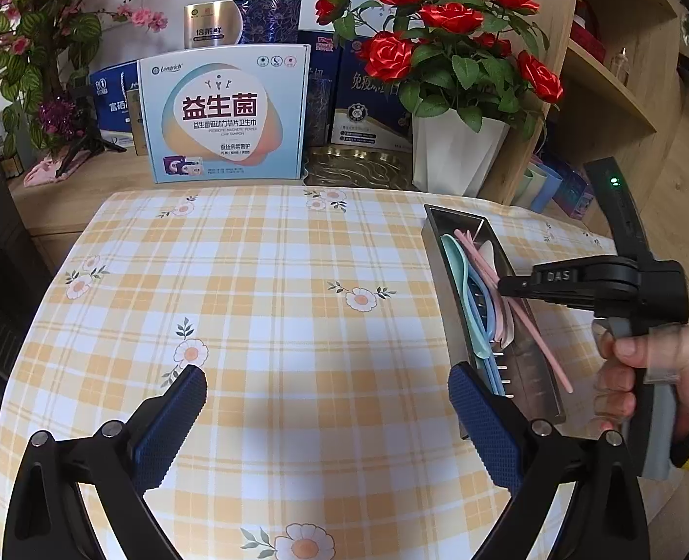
### With the surface at (198, 347) as zero, what's the depth of the surface at (269, 117)? Use a full sentence.
Depth-wise, the surface at (269, 117) exceeds the surface at (198, 347) by 17.9 centimeters.

### Can you tell how far the surface at (336, 267) is from the camera? Use a full sentence.
The surface at (336, 267) lies at roughly 32.4 centimeters from the camera.

### In this picture, how far from the camera is the surface at (405, 519)? Use a full sentence.
The distance from the camera to the surface at (405, 519) is 16.0 centimeters.

### what is distance between the surface at (336, 267) and the surface at (531, 253)
Use a full sentence.
In the real scene, the surface at (336, 267) and the surface at (531, 253) are separated by 32.7 centimeters, point to point.

### Range to the surface at (287, 503)? Use a full sentence.
The distance from the camera to the surface at (287, 503) is 16.0 centimeters.

### is the camera less than 29 centimeters away from the surface at (531, 253)
Return a boolean.
False

### Is it more than 80 centimeters from the camera to the surface at (315, 140)? Return a boolean.
False

